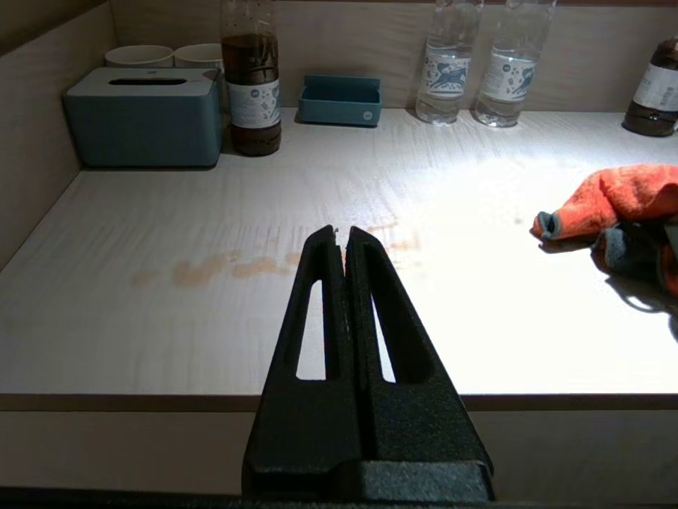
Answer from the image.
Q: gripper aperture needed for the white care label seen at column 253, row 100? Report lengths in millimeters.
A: 58
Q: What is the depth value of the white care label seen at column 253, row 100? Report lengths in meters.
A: 0.531
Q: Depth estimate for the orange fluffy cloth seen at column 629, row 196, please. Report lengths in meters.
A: 0.430
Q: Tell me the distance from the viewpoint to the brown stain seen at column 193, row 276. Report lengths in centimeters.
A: 40.2
